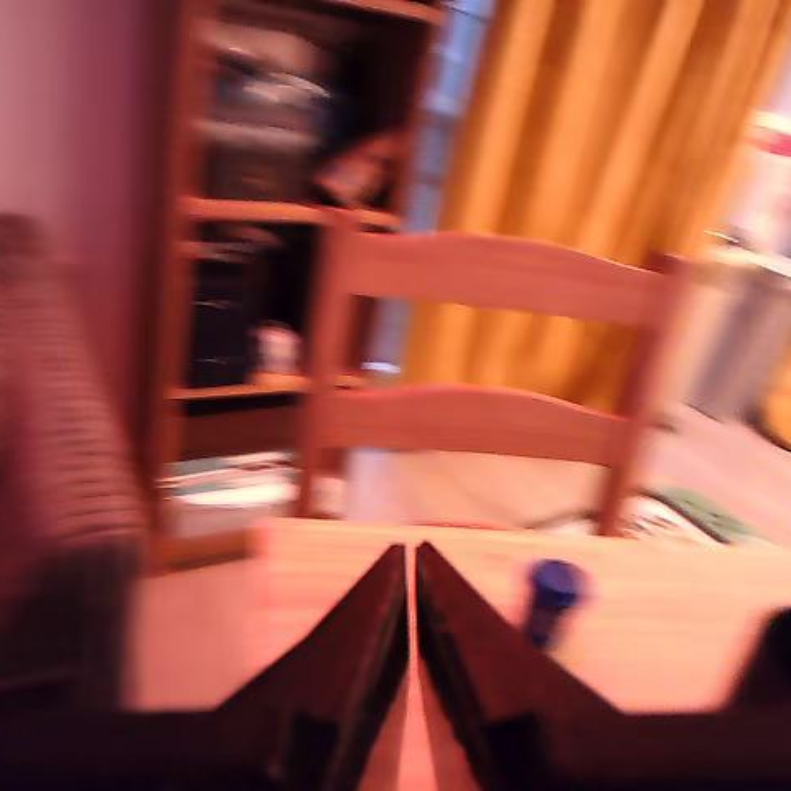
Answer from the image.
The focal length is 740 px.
(1) Judging by the image, how wide do you think the small blue capsule is in centimetres?
Solution: Close to 2.5 cm.
(2) Along the viewing direction, how far away is the small blue capsule in centimetres?
Solution: About 39.2 cm.
